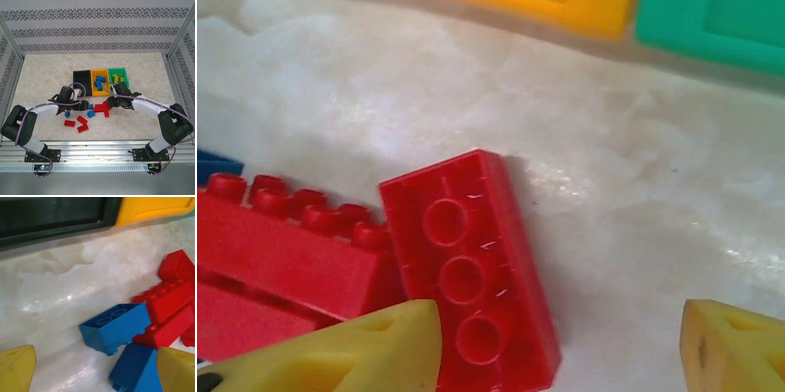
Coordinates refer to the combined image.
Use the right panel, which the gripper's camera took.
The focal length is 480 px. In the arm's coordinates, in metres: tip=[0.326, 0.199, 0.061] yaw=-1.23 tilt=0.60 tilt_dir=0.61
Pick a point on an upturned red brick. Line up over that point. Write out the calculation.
Upturned red brick: pixel (470, 277)
Going straight down, the gripper lands at: (591, 281)
Gap right in the image ≈ -0.029 m
Gap up in the image ≈ 0.004 m
Image right, in the arm's axes = (cos(yaw), sin(yaw)) = (cos(-1.23), sin(-1.23)) = (0.334, -0.942)
Image up, in the arm's axes = (-sin(yaw), cos(yaw)) = (0.942, 0.334)
Move = gap right × image right + gap up × image up = -0.029 × (0.334, -0.942) + 0.004 × (0.942, 0.334) = (-0.006, 0.029) m
New position = tip + move = (0.326, 0.199) + (-0.006, 0.029) = (0.320, 0.228) m
Length of the move = √((-0.006)² + 0.029²) = 0.030 m
Lined up before the move (within 0.02 m)? 0.030 ≥ 0.02, so no
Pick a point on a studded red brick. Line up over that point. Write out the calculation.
Studded red brick: pixel (272, 254)
Going straight down, the gripper lands at: (591, 281)
Gap right in the image ≈ -0.082 m
Gap up in the image ≈ 0.010 m
Image right, in the arm's axes = (cos(yaw), sin(yaw)) = (cos(-1.23), sin(-1.23)) = (0.334, -0.942)
Image up, in the arm's axes = (-sin(yaw), cos(yaw)) = (0.942, 0.334)
Move = gap right × image right + gap up × image up = -0.082 × (0.334, -0.942) + 0.010 × (0.942, 0.334) = (-0.018, 0.081) m
New position = tip + move = (0.326, 0.199) + (-0.018, 0.081) = (0.308, 0.280) m
Length of the move = √((-0.018)² + 0.081²) = 0.083 m
Lined up before the move (within 0.02 m)? 0.083 ≥ 0.02, so no
